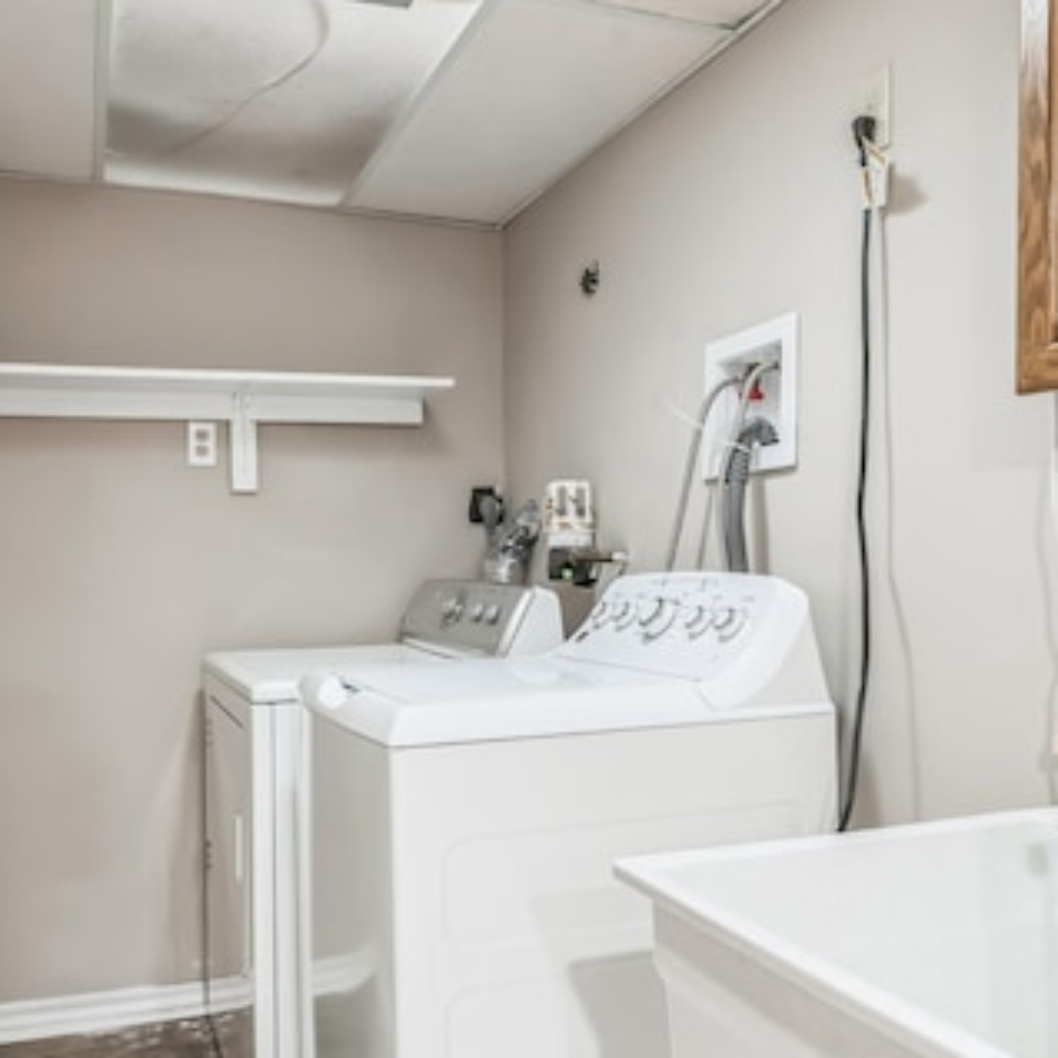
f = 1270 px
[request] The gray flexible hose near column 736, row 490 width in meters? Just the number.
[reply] 0.03
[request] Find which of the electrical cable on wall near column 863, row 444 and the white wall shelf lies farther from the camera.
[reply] white wall shelf
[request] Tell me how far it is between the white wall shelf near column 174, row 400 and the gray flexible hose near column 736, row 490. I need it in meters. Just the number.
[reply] 1.38
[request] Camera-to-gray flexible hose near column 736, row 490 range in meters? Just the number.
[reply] 2.02
